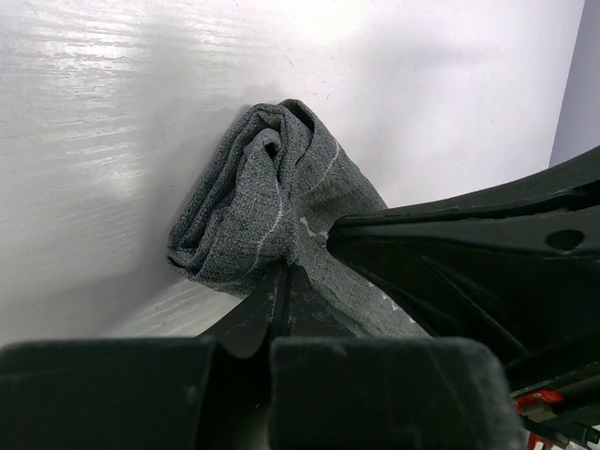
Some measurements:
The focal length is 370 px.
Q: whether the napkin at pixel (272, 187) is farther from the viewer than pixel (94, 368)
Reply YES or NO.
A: YES
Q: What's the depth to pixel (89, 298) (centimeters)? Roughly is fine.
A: Looks like 13 centimeters.
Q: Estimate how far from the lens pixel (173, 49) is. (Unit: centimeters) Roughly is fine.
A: Roughly 13 centimeters from the viewpoint.
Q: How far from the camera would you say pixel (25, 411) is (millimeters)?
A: Depth: 30 millimeters.
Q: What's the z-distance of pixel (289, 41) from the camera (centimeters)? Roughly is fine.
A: That's 16 centimeters.
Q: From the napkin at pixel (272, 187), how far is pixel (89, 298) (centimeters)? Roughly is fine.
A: It comes to 8 centimeters.
